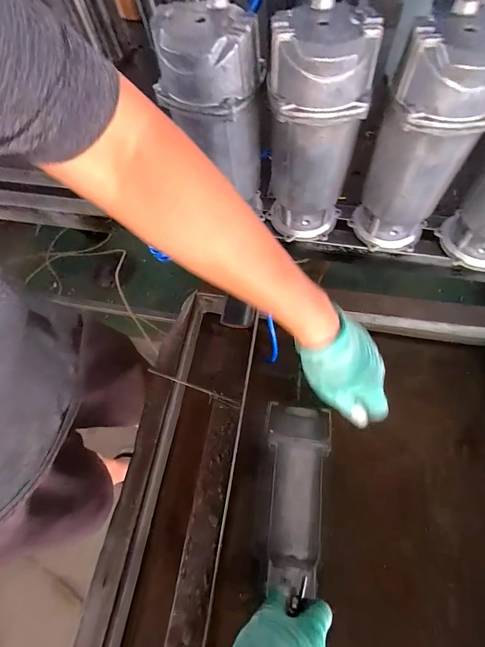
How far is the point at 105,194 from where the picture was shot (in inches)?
10.15

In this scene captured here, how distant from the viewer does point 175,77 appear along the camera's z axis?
1.217 ft

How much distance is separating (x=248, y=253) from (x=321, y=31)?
263 millimetres

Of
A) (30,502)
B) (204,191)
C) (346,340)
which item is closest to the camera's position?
(204,191)

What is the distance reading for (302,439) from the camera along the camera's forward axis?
20.49 inches

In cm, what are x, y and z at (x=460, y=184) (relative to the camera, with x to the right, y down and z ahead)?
(42.0, -26.7, 55.9)

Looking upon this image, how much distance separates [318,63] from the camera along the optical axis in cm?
32.2

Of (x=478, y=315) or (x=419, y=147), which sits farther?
(x=478, y=315)

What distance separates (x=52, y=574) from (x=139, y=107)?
1.429 m

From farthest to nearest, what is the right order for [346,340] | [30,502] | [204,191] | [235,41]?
[30,502], [235,41], [346,340], [204,191]

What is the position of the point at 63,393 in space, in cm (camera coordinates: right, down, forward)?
(-23.8, 9.4, 43.3)

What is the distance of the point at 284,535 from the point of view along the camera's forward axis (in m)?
0.474

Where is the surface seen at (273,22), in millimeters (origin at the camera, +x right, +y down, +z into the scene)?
(35, -328, 328)

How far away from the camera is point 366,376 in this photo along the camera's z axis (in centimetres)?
31.5

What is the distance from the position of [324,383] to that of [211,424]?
20.5cm

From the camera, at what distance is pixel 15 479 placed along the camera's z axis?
0.381 meters

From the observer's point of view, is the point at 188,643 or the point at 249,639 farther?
the point at 188,643

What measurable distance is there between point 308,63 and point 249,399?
59.7cm

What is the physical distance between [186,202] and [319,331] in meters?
0.175

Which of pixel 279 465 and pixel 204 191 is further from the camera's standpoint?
pixel 279 465

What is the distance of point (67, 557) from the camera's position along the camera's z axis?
3.680 feet

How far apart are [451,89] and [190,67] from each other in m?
0.291

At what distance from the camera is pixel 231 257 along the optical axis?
30.0cm
